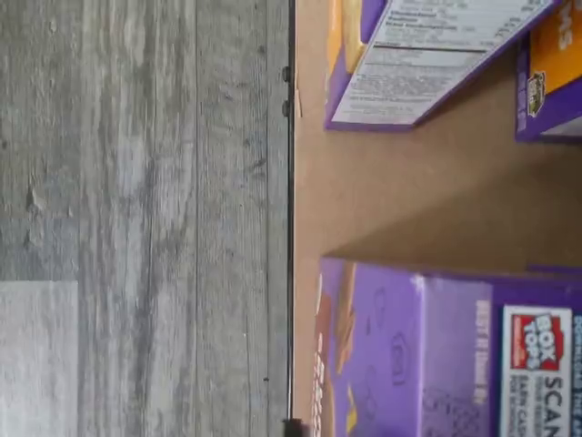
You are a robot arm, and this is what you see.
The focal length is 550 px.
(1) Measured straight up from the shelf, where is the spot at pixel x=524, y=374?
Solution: 20.3 centimetres
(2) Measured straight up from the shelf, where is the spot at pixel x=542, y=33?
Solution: 3.4 centimetres
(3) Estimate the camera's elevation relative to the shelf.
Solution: 30.1 centimetres
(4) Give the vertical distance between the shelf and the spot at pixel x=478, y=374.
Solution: 20.3 centimetres
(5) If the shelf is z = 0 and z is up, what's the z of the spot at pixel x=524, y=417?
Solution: 20.3 centimetres
